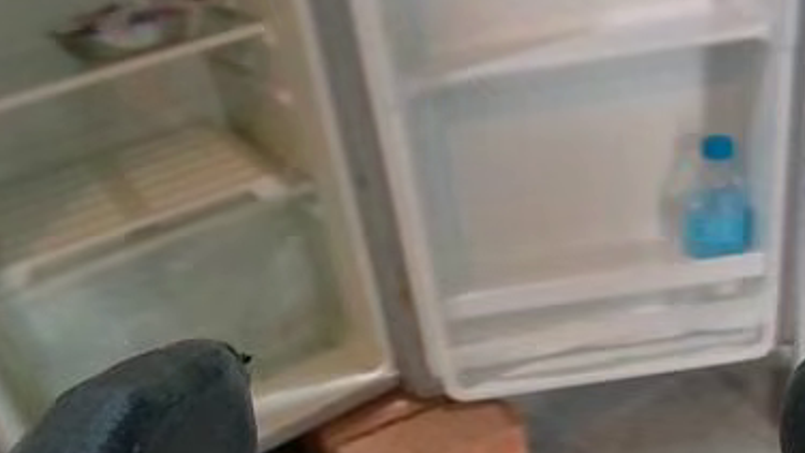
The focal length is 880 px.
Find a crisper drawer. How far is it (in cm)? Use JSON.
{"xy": [237, 275], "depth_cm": 96.4}
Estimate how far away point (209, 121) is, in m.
1.09
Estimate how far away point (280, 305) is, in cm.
101.2
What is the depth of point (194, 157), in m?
1.00
